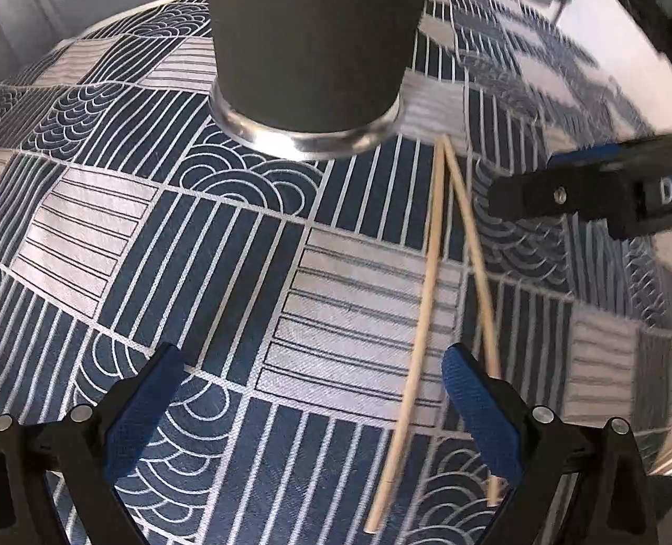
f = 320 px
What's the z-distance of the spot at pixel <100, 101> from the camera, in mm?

164 mm

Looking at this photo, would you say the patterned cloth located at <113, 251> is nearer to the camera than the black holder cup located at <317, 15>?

Nope

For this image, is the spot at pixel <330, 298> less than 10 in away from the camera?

Yep

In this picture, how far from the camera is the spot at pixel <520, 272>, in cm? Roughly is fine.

16 cm

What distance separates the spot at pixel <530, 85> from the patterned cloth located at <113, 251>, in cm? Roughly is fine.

37 cm

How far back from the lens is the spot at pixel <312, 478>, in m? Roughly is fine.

0.11 m

